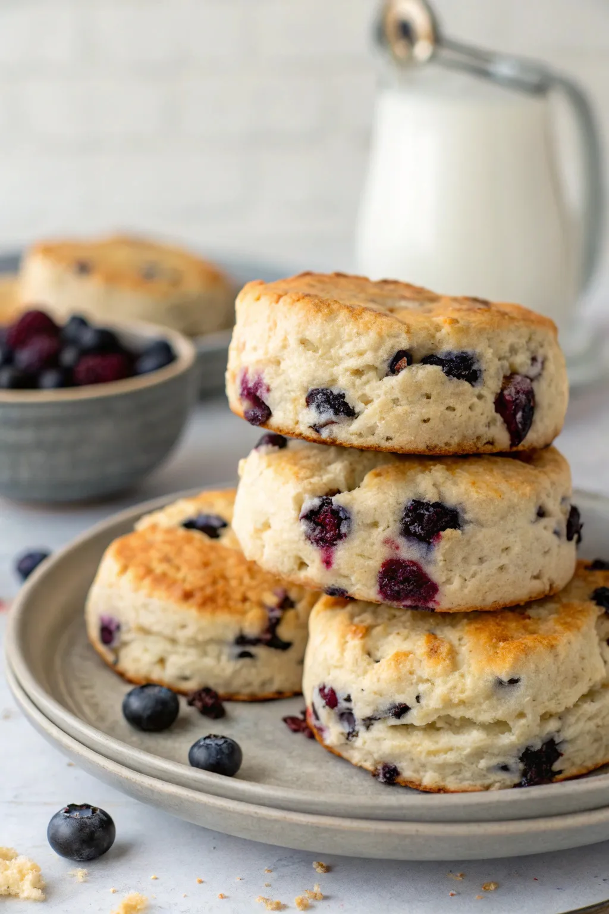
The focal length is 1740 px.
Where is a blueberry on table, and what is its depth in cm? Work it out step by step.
Location: (80, 832)
Opposite edges: (47, 833), (115, 830)
Span in pixels = sqrt((115 - 47)^2 + (833 - 830)^2) = 68 px
Physical span: about 1.4 cm
Distance from the camera = focal length * physical span / span in pixels = 1740 * 1.4 / 68 = 35.8 cm
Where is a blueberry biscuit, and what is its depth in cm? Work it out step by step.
Location: (411, 523)
Opposite edges: (235, 510), (578, 537)
Span in pixels = sqrt((578 - 235)^2 + (537 - 510)^2) = 344 px
Physical span: about 7.2 cm
Distance from the camera = focal length * physical span / span in pixels = 1740 * 7.2 / 344 = 36.4 cm
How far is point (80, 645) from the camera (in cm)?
42.1
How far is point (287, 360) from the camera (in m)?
0.36
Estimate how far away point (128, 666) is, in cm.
40.6
